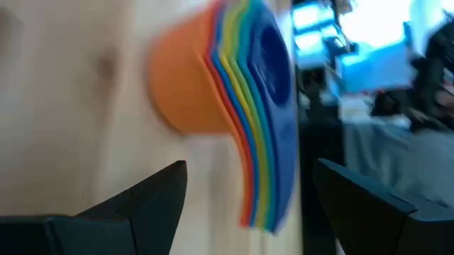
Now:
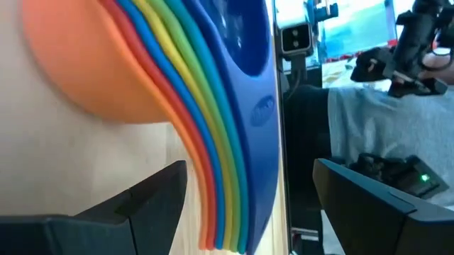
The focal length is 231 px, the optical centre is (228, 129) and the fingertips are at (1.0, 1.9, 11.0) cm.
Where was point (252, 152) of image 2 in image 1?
[280, 158]
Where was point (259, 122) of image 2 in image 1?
[285, 139]
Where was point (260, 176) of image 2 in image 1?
[284, 175]
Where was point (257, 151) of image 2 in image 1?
[283, 158]
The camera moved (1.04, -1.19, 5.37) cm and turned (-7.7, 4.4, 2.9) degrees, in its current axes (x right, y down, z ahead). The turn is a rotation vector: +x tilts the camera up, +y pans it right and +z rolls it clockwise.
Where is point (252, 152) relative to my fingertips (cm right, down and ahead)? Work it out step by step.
Match in image 1: (280, 158)
Lens distortion: small
Without the rotation = (280, 158) rotated by (7.7, -4.4, -2.9) degrees = (262, 124)
Disparity in y = 124 - 152 = -28 px
Pixels from centre = 124 - 129 = -5 px
Depth = (focal length * move down - pixels from centre * move ahead) / disparity = (231 * (-1.19) - (-5) * 5.37) / (-28) = (-274.89 - (-26.85)) / (-28) = -248.04 / (-28) = 8.9 cm
Right of the camera = (x - centre x) * depth / focal length = (252 - 228) * 8.9 / 231 = 0.9 cm
Down from the camera = (y - centre y) * depth / focal length = (152 - 129) * 8.9 / 231 = 0.9 cm
From the fingertips = (right, down, depth) - fingertips = (0.9, 0.9, 8.9) - (1.0, 1.9, 11.0) = (-0.1, -1.0, -2.1) cm
Between the fingers? maybe
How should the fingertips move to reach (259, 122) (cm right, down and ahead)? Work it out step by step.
Match in image 1: (285, 139)
Lens distortion: small
Without the rotation = (285, 139) rotated by (7.7, -4.4, -2.9) degrees = (266, 106)
Disparity in y = 106 - 122 = -16 px
Pixels from centre = 106 - 129 = -23 px
Depth = (focal length * move down - pixels from centre * move ahead) / disparity = (231 * (-1.19) - (-23) * 5.37) / (-16) = (-274.89 - (-123.51)) / (-16) = -151.38 / (-16) = 9.5 cm
Right of the camera = (x - centre x) * depth / focal length = (259 - 228) * 9.5 / 231 = 1.3 cm
Down from the camera = (y - centre y) * depth / focal length = (122 - 129) * 9.5 / 231 = -0.3 cm
From the fingertips = (right, down, depth) - fingertips = (1.3, -0.3, 9.5) - (1.0, 1.9, 11.0) = (0.3, -2.2, -1.5) cm
Between the fingers? no
